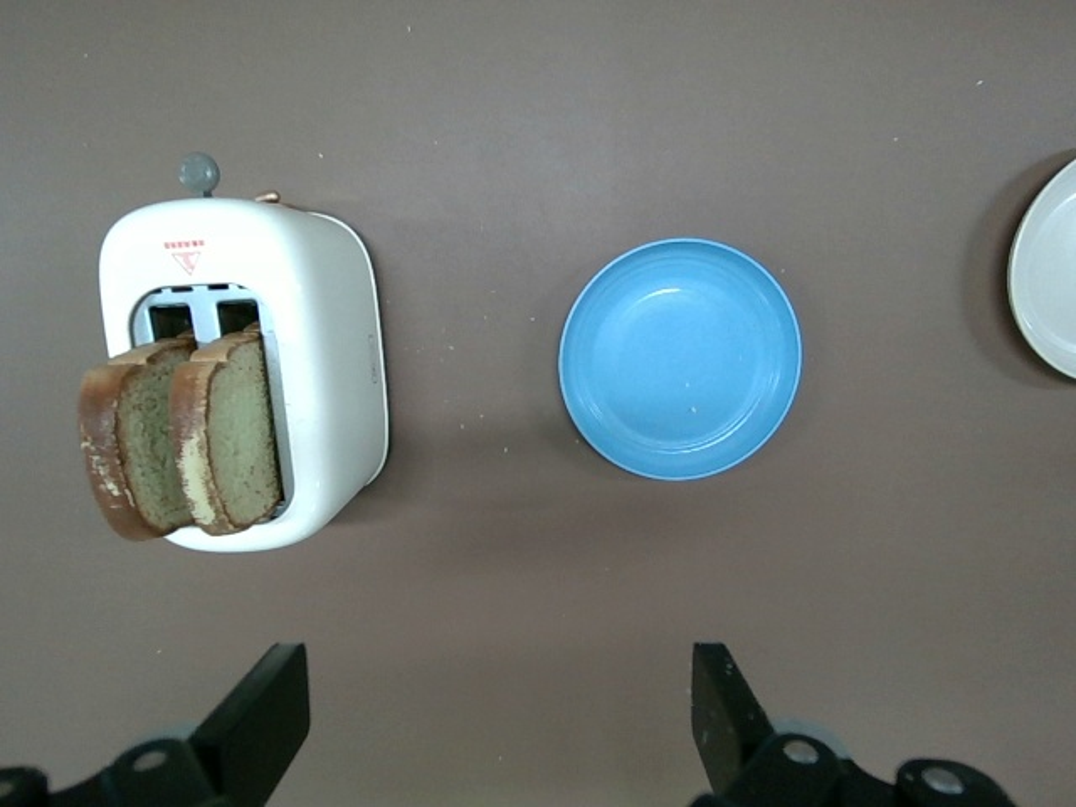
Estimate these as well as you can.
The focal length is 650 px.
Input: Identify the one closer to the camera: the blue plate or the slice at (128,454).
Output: slice
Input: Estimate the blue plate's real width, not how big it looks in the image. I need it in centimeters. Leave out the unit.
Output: 19.7
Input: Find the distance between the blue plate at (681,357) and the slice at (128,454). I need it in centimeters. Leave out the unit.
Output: 39.9
